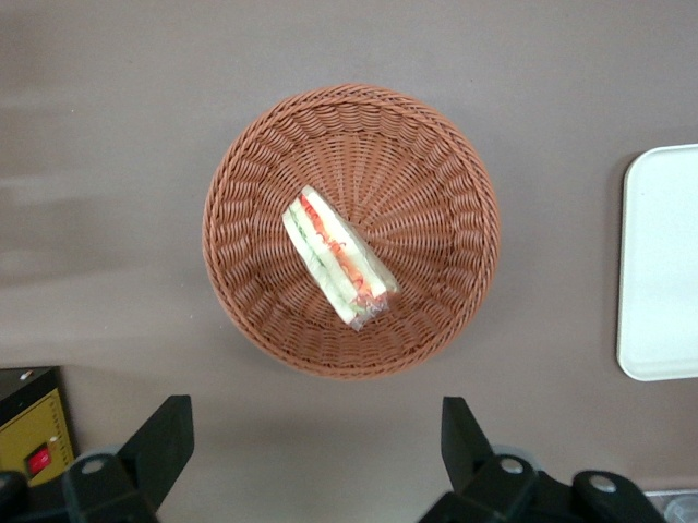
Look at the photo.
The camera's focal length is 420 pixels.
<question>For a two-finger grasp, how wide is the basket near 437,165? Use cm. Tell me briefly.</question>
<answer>Approximately 29.0 centimeters.</answer>
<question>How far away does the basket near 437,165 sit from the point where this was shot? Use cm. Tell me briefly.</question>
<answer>Roughly 42.7 centimeters.</answer>
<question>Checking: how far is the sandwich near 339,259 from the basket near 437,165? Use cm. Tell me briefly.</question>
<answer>~14.7 centimeters</answer>
